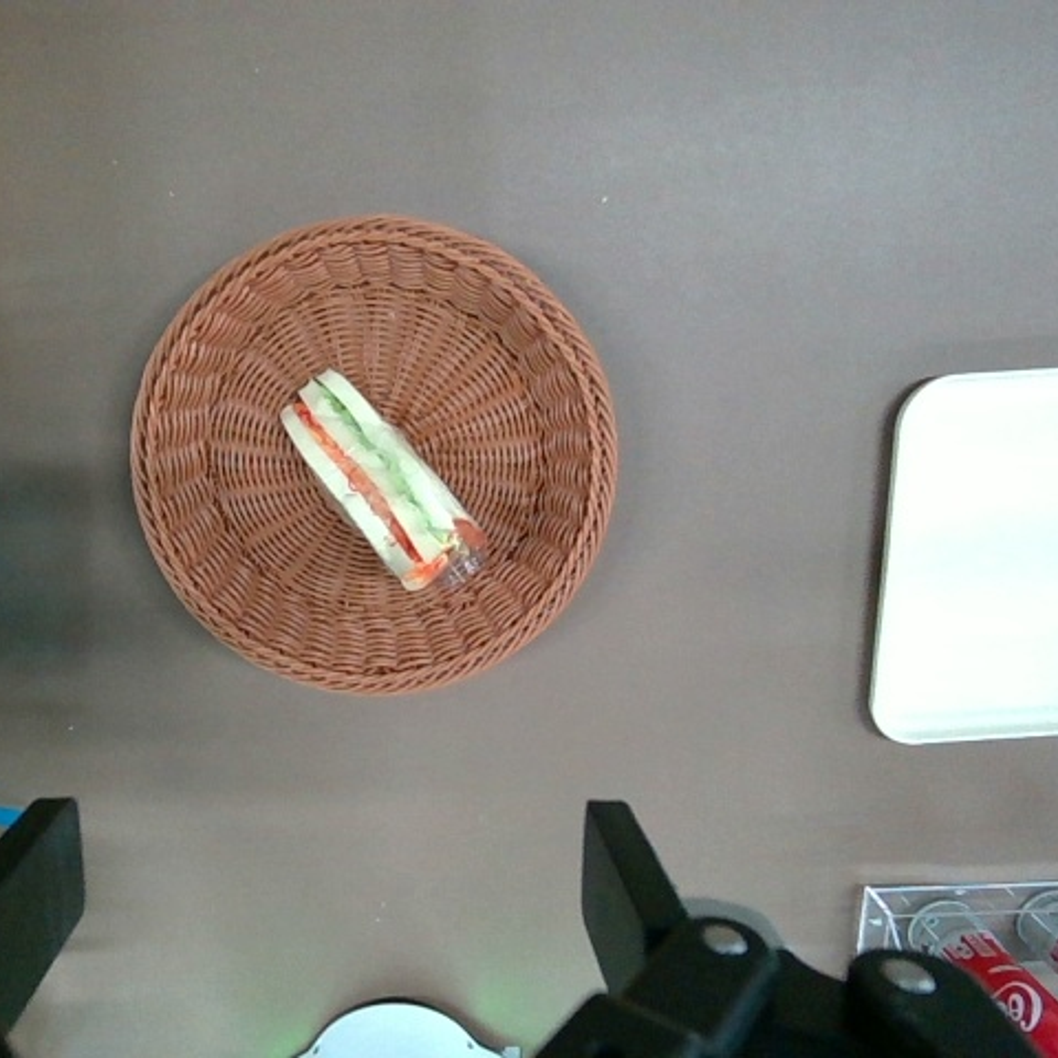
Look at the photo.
What's the camera's distance to the basket located at (223, 333)?
Answer: approx. 0.517 metres
Ignore everything else; how wide is the basket located at (223, 333)?
Answer: approx. 0.294 metres
Measure the straight-line distance from the basket located at (223, 333) to the sandwich located at (382, 481).
Answer: approx. 0.137 metres
I want to know how far the sandwich located at (382, 481) is from the camera.
Answer: approx. 0.485 metres
